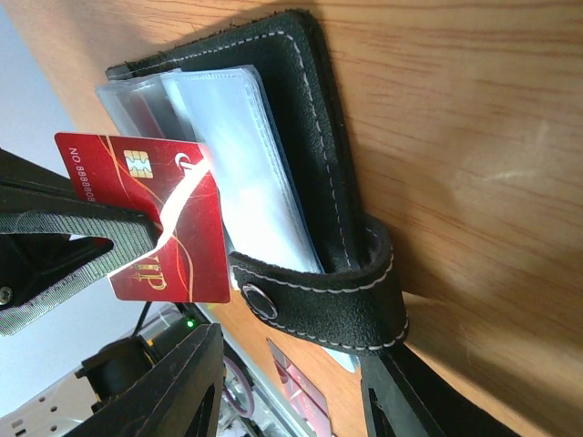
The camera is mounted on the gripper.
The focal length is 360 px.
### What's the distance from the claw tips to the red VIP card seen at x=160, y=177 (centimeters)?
7.3 cm

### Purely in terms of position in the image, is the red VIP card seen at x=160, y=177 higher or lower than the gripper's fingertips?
higher

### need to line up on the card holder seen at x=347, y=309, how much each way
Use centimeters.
1.0 cm right, 3.0 cm up

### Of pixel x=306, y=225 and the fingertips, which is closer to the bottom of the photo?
the fingertips

